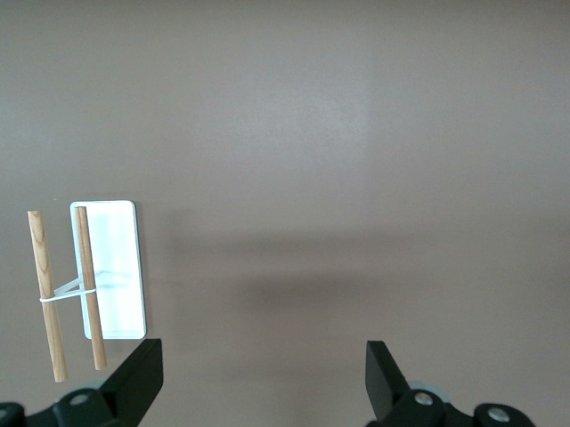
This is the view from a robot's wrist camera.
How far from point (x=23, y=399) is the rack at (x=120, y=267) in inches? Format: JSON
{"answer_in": 13.1}
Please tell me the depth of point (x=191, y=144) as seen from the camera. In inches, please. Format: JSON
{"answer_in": 21.5}
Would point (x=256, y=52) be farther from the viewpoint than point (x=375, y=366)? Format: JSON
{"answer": true}
